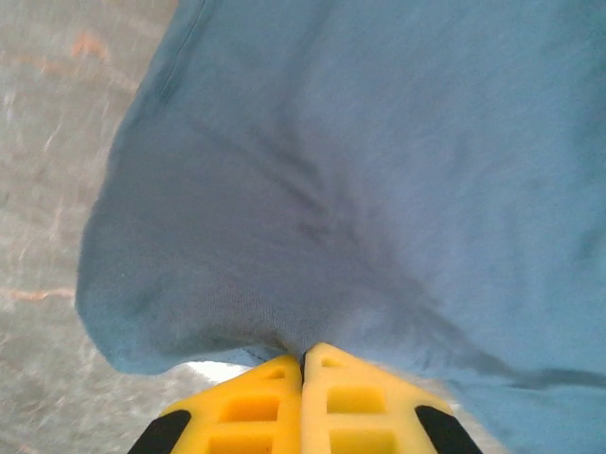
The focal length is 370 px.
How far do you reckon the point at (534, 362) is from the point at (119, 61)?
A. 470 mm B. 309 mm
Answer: B
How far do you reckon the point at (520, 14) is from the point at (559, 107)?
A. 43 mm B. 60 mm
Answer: B
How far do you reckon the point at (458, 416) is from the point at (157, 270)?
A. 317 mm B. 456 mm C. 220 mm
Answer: C
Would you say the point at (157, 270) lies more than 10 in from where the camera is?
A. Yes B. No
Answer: B
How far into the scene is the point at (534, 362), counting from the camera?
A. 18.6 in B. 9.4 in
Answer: B
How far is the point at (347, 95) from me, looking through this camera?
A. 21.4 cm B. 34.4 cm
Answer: A
